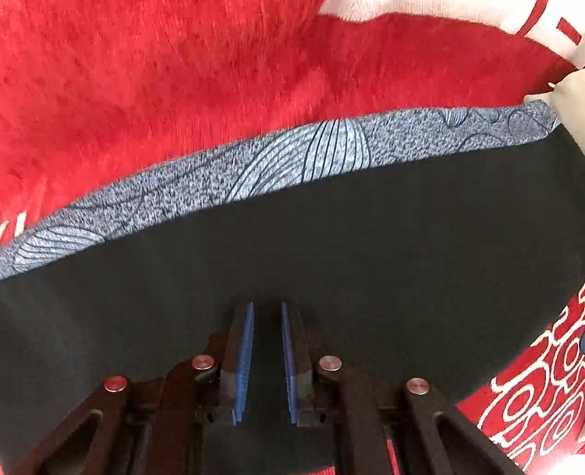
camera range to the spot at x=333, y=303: 5 in
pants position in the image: x=312, y=253
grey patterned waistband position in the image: x=220, y=193
